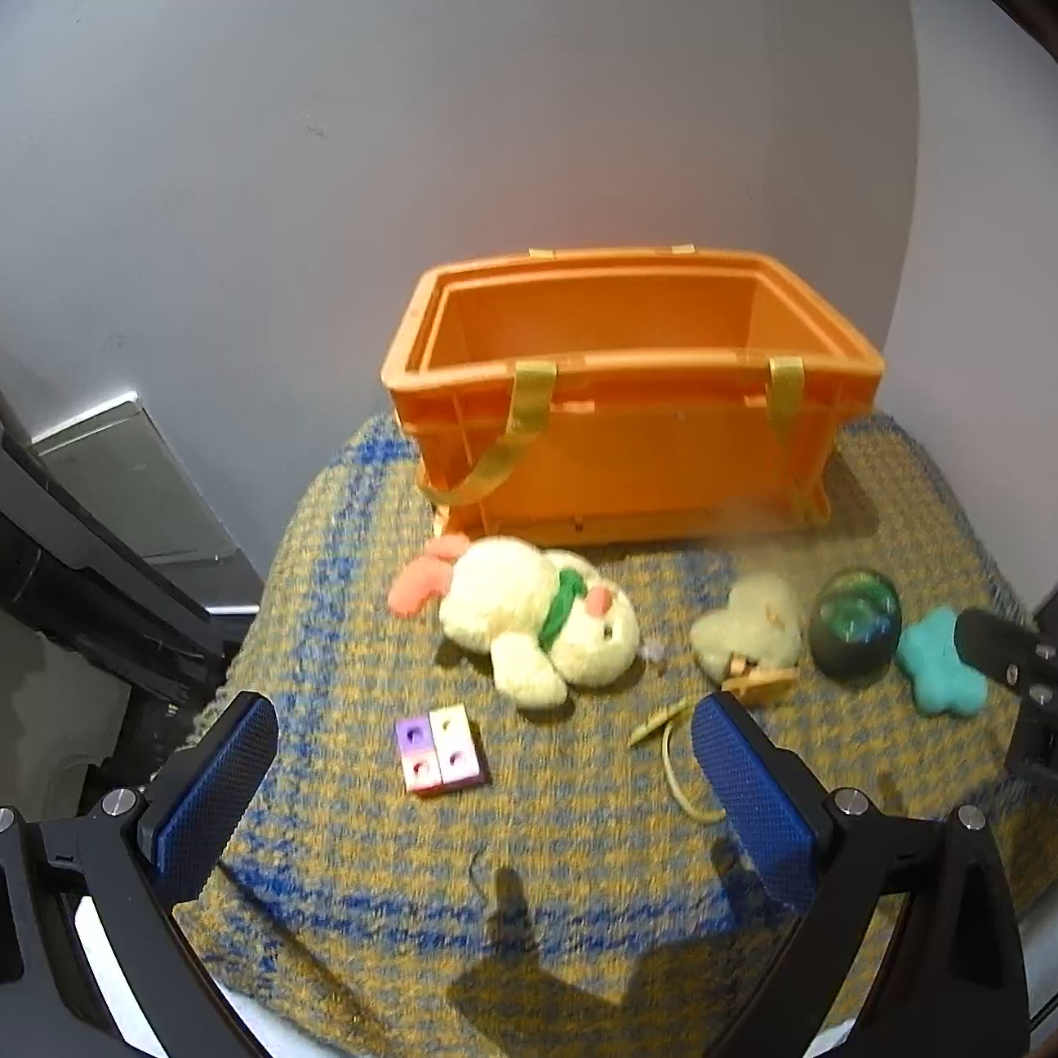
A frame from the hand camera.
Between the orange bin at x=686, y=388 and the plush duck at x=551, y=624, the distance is 14.4 cm.
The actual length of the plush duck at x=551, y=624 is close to 13.0 cm.
